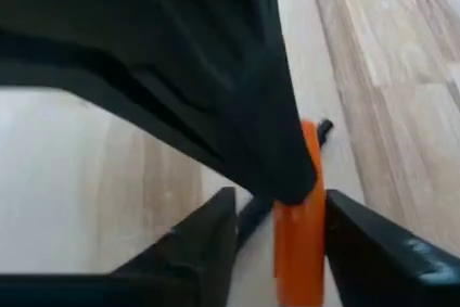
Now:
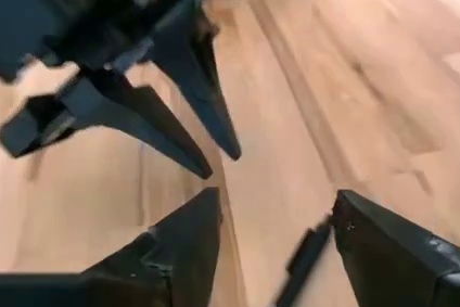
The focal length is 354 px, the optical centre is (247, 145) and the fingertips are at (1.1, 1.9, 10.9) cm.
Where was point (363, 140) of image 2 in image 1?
[388, 36]
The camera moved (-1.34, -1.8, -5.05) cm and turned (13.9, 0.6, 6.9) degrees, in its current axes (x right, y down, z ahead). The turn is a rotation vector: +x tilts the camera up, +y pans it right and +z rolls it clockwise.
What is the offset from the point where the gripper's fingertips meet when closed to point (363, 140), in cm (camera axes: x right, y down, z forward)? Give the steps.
Match in image 1: (388, 36)
Lens distortion: small
Corrected for the turn = (388, 36) rotated by (-13.9, -0.6, -6.9) degrees = (369, 110)
Parallax in y = 110 - 140 = -30 px
Pixels from centre = 110 - 145 = -35 px
Depth = (focal length · move down - pixels from centre · move ahead) / parallax = (354 · (-1.8) - (-35) · (-5.05)) / (-30) = (-637.2 - 176.75) / (-30) = -813.95 / (-30) = 27.1 cm
Right of the camera = (x - centre x) · depth / focal length = (363 - 247) · 27.1 / 354 = 8.9 cm
Down from the camera = (y - centre y) · depth / focal length = (140 - 145) · 27.1 / 354 = -0.4 cm
Offset = (right, down, depth) - fingertips = (8.9, -0.4, 27.1) - (1.1, 1.9, 10.9) = (7.8, -2.3, 16.2) cm
Between the fingers? no
